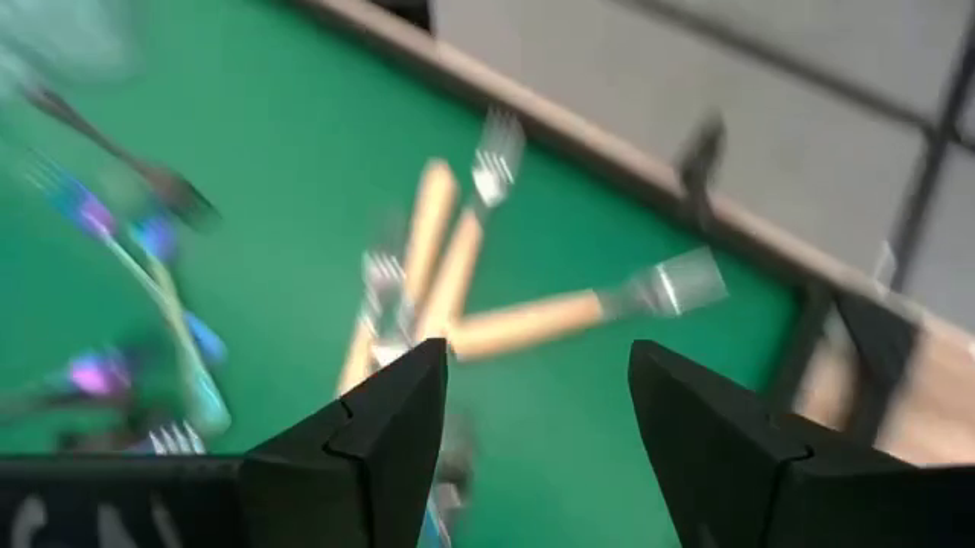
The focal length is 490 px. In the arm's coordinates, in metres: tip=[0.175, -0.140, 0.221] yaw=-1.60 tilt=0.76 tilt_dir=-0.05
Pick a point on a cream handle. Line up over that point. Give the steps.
Cream handle: at (520, 326)
Where the gripper would land: (498, 443)
Error right in the picture ≈ 0.015 m
Error up in the picture ≈ 0.080 m
Picture right, in the arm's axes = (cos(yaw), sin(yaw)) = (cos(-1.60), sin(-1.60)) = (-0.029, -1.000)
Picture up, in the arm's axes = (-sin(yaw), cos(yaw)) = (1.000, -0.029)
Move = error right × picture right + error up × picture up = 0.015 × (-0.029, -1.000) + 0.080 × (1.000, -0.029) = (0.080, -0.017) m
Target = tip + move = (0.175, -0.140) + (0.080, -0.017) = (0.255, -0.157) m
Distance to move = √(0.080² + (-0.017)²) = 0.082 m
Already lined up (within 0.02 m)? 0.082 ≥ 0.02, so no
